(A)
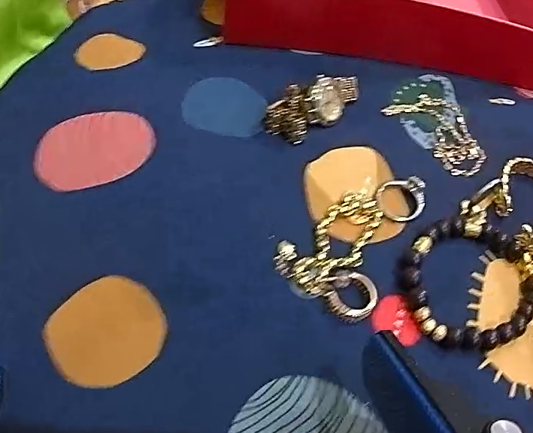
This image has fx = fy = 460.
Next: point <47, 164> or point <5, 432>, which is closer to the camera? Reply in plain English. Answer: Measured from the camera, the closer of point <47, 164> and point <5, 432> is point <5, 432>.
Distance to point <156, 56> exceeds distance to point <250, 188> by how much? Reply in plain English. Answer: Along the optical axis, point <156, 56> is offset behind point <250, 188> by 5.0 centimeters.
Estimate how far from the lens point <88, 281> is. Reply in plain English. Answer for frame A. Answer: Point <88, 281> sits 13.9 centimeters from the camera.
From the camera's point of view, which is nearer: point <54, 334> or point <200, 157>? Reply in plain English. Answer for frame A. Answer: Between point <54, 334> and point <200, 157>, the one that comes first in depth is point <54, 334>.
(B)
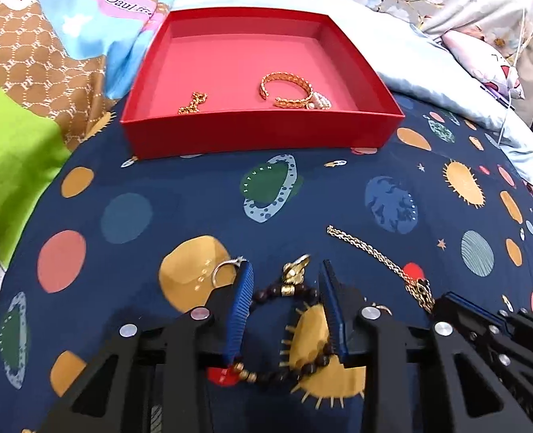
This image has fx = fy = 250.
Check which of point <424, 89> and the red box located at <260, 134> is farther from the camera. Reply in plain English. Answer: In this photo, of point <424, 89> and the red box located at <260, 134>, the more distant one is point <424, 89>.
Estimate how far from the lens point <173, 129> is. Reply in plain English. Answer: In camera coordinates, point <173, 129> has a depth of 16.5 centimeters.
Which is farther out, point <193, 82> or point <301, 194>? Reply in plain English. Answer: Of point <193, 82> and point <301, 194>, the one farther from the camera is point <193, 82>.
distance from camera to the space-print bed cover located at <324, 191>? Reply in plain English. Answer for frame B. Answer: The space-print bed cover located at <324, 191> appears at a camera distance of 18.3 centimeters.
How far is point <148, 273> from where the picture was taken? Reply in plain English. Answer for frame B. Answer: Relative to the camera, point <148, 273> sits at a depth of 13.5 centimeters.
